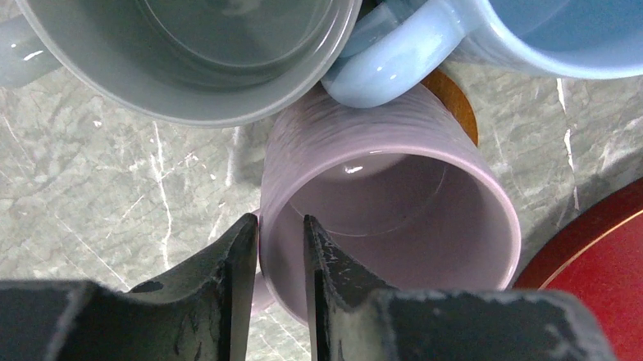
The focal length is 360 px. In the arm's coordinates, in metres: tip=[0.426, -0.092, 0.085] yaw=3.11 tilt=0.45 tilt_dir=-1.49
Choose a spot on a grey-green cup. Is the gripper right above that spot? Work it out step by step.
Grey-green cup: at (204, 51)
Going straight down, the gripper lands at: (279, 220)
Gap right in the image ≈ -0.043 m
Gap up in the image ≈ 0.062 m
Image right, in the arm's axes = (cos(yaw), sin(yaw)) = (cos(3.11), sin(3.11)) = (-1.000, 0.032)
Image up, in the arm's axes = (-sin(yaw), cos(yaw)) = (-0.032, -1.000)
Move = gap right × image right + gap up × image up = -0.043 × (-1.000, 0.032) + 0.062 × (-0.032, -1.000) = (0.041, -0.063) m
Target = tip + move = (0.426, -0.092) + (0.041, -0.063) = (0.467, -0.155) m
Length of the move = √(0.041² + (-0.063)²) = 0.075 m
Lined up (within 0.02 m)? 0.075 ≥ 0.02, so no
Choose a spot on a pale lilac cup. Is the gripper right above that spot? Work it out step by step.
Pale lilac cup: at (378, 169)
Going straight down, the gripper lands at: (279, 220)
Gap right in the image ≈ 0.051 m
Gap up in the image ≈ -0.002 m
Image right, in the arm's axes = (cos(yaw), sin(yaw)) = (cos(3.11), sin(3.11)) = (-1.000, 0.032)
Image up, in the arm's axes = (-sin(yaw), cos(yaw)) = (-0.032, -1.000)
Move = gap right × image right + gap up × image up = 0.051 × (-1.000, 0.032) + (-0.002) × (-0.032, -1.000) = (-0.051, 0.004) m
Target = tip + move = (0.426, -0.092) + (-0.051, 0.004) = (0.375, -0.088) m
Length of the move = √((-0.051)² + 0.004²) = 0.051 m
Lined up (within 0.02 m)? 0.051 ≥ 0.02, so no
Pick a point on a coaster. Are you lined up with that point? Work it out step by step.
Coaster: at (439, 83)
Going straight down, the gripper lands at: (279, 220)
Gap right in the image ≈ 0.076 m
Gap up in the image ≈ 0.048 m
Image right, in the arm's axes = (cos(yaw), sin(yaw)) = (cos(3.11), sin(3.11)) = (-1.000, 0.032)
Image up, in the arm's axes = (-sin(yaw), cos(yaw)) = (-0.032, -1.000)
Move = gap right × image right + gap up × image up = 0.076 × (-1.000, 0.032) + 0.048 × (-0.032, -1.000) = (-0.078, -0.046) m
Target = tip + move = (0.426, -0.092) + (-0.078, -0.046) = (0.348, -0.138) m
Length of the move = √((-0.078)² + (-0.046)²) = 0.091 m
Lined up (within 0.02 m)? 0.091 ≥ 0.02, so no
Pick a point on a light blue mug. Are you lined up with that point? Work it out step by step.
Light blue mug: at (537, 27)
Going straight down, the gripper lands at: (279, 220)
Gap right in the image ≈ 0.110 m
Gap up in the image ≈ 0.076 m
Image right, in the arm's axes = (cos(yaw), sin(yaw)) = (cos(3.11), sin(3.11)) = (-1.000, 0.032)
Image up, in the arm's axes = (-sin(yaw), cos(yaw)) = (-0.032, -1.000)
Move = gap right × image right + gap up × image up = 0.110 × (-1.000, 0.032) + 0.076 × (-0.032, -1.000) = (-0.112, -0.072) m
Target = tip + move = (0.426, -0.092) + (-0.112, -0.072) = (0.314, -0.164) m
Length of the move = √((-0.112)² + (-0.072)²) = 0.133 m
Lined up (within 0.02 m)? 0.133 ≥ 0.02, so no
